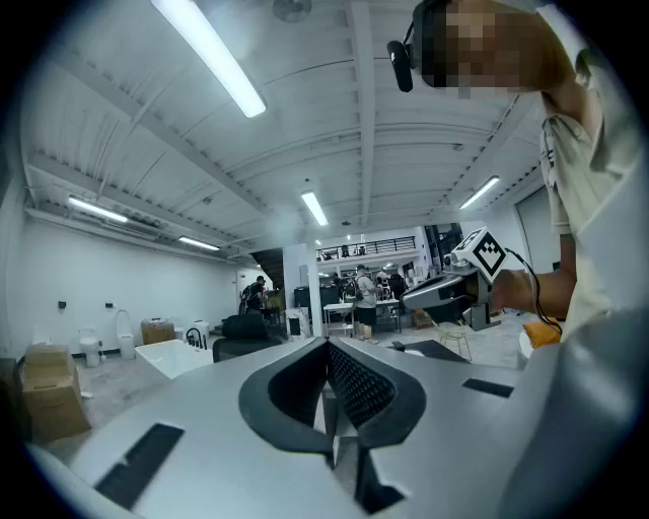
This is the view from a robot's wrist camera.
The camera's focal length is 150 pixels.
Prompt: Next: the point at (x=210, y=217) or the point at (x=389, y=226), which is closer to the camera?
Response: the point at (x=210, y=217)

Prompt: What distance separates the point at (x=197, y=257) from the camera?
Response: ~13.8 ft

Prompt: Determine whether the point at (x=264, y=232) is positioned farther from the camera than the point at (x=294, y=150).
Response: yes

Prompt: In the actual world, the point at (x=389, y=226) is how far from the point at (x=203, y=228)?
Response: ~15.7 ft

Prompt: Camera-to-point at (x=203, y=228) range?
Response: ~10.0 ft

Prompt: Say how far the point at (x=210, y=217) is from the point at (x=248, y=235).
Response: ~4.5 ft

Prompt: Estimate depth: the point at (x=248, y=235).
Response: ~13.6 ft

